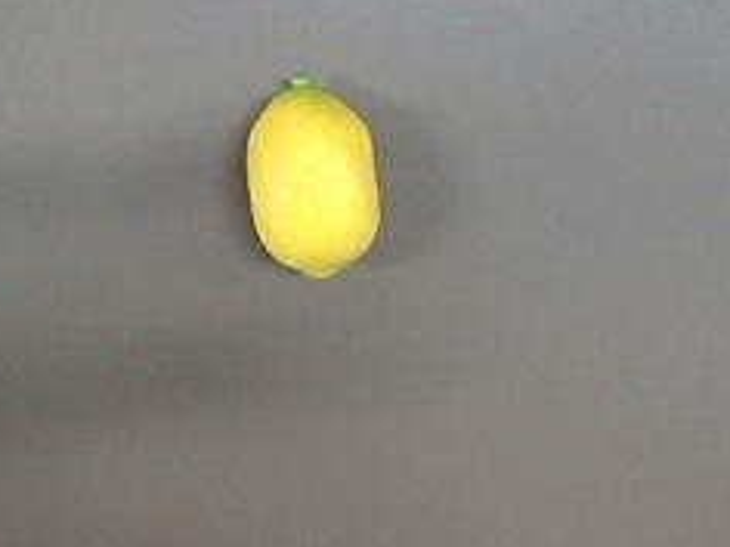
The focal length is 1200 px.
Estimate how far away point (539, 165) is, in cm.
58.5
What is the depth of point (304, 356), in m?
0.609
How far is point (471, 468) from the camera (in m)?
0.620
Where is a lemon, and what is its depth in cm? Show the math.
Position in the image: (317, 193)
Endpoints: (300, 75), (324, 278)
Size in pixels = √((324 - 300)² + (278 - 75)²) = 204 px
Physical size ≈ 9.5 cm
Depth = focal length × physical size / size in pixels = 1200 × 9.5 / 204 = 55.9 cm
